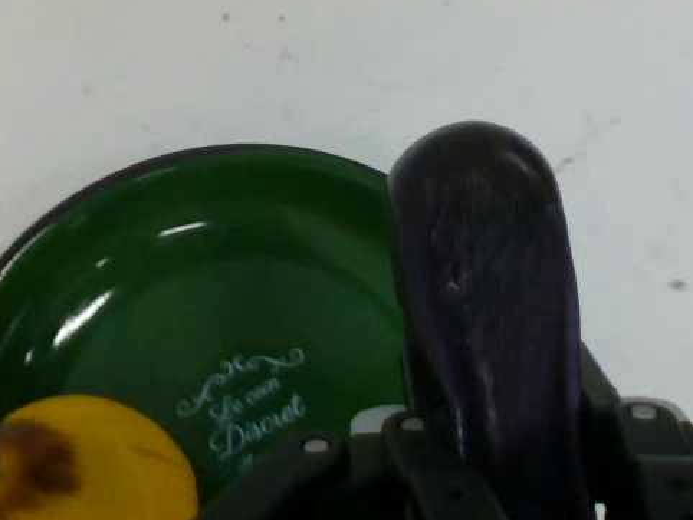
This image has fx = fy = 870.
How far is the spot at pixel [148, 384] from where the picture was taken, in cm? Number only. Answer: 34.2
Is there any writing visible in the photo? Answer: Yes, there is pale lettering.
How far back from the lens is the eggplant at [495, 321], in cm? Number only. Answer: 16.0
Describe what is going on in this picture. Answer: A black gripper is holding a dark purple eggplant over a white surface marked with small dark specks. Beside and partly beneath it is a shiny green dish with a dark rim and pale decorative lettering. A rounded yellow object with a brown patch is at the lower left, over the dish.
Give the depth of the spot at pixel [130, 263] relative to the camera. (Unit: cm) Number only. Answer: 35.1
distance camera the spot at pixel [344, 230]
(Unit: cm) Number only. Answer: 35.0
